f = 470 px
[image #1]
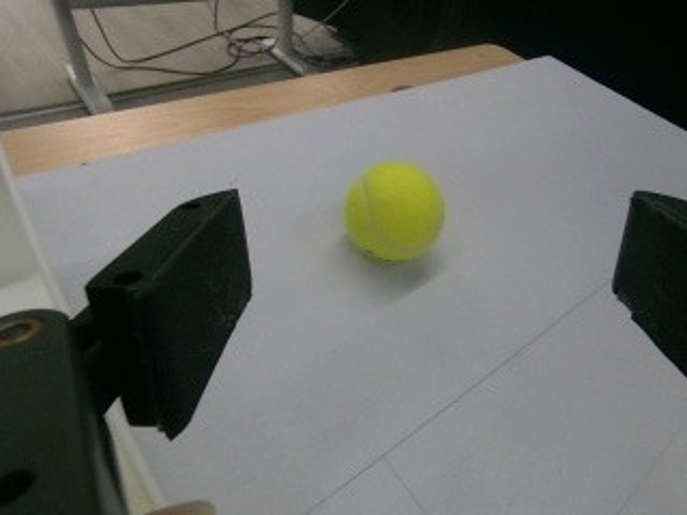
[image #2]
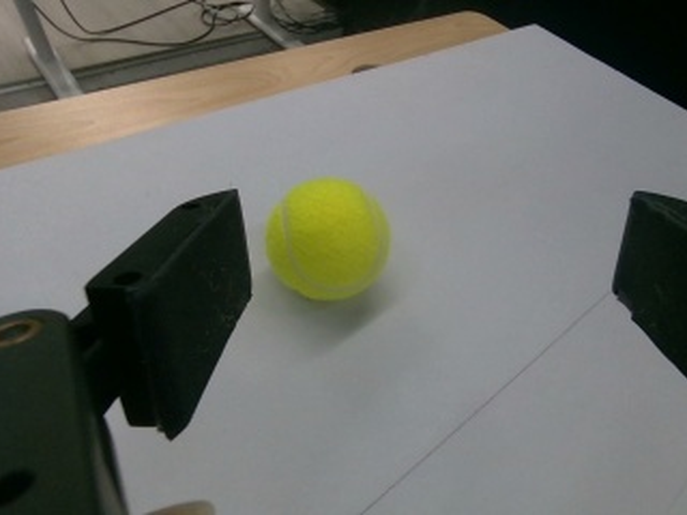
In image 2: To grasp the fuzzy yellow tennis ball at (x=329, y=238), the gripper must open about 2.5 inches.
